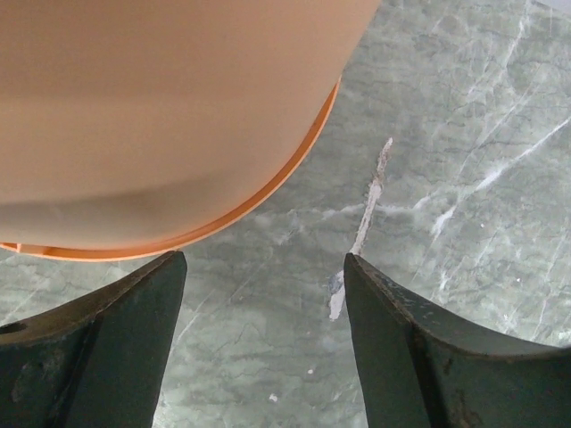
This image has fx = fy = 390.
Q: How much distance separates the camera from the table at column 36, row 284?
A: 18.4cm.
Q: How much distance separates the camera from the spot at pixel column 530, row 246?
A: 22.4cm.
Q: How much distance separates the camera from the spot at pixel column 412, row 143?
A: 22.0cm.
